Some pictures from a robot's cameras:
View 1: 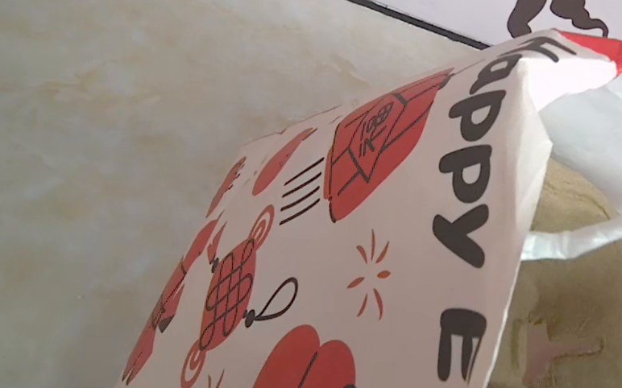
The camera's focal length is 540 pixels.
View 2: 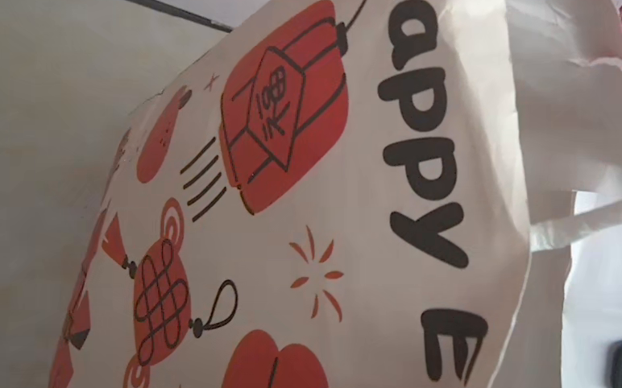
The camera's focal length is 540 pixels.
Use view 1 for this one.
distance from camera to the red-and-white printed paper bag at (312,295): 5.2 in.
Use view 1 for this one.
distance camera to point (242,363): 5.8 in.
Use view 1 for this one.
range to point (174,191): 17.5 in.
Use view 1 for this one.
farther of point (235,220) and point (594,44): Point (235,220).
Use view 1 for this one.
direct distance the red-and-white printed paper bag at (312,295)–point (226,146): 13.9 in.
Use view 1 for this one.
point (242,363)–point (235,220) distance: 2.3 in.
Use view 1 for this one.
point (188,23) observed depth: 20.9 in.
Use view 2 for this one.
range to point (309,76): 5.9 in.
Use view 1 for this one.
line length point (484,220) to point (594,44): 2.6 in.
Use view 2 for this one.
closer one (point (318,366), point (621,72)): Point (318,366).
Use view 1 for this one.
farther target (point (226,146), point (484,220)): Point (226,146).
